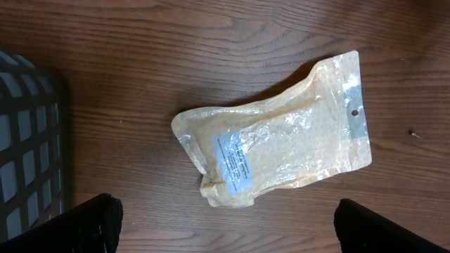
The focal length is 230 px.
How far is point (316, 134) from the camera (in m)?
0.278
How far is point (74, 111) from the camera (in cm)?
26.4
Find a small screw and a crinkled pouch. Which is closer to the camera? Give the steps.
Small screw: pixel (411, 133), depth ~ 32.5 cm
Crinkled pouch: pixel (282, 141), depth ~ 26.9 cm
Depths: 26.9 < 32.5
Closer to the camera: crinkled pouch
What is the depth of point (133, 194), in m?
0.296
